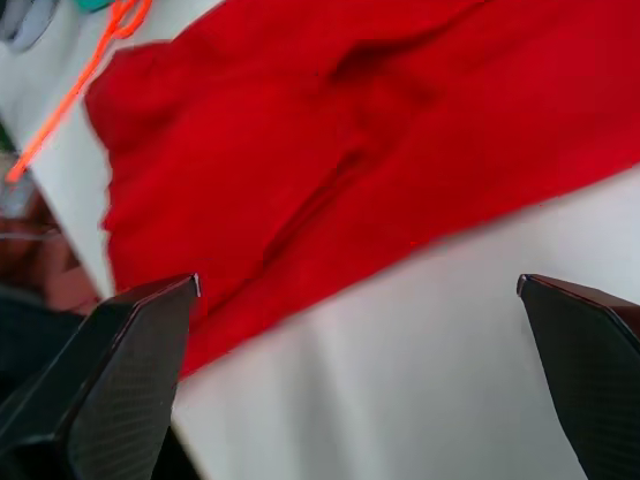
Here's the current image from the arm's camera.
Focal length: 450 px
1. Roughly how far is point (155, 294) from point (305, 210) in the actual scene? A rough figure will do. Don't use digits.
Eighty-six millimetres
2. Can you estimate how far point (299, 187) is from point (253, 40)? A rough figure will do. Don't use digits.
Eighty-one millimetres
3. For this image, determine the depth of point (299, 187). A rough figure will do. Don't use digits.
One hundred sixty millimetres
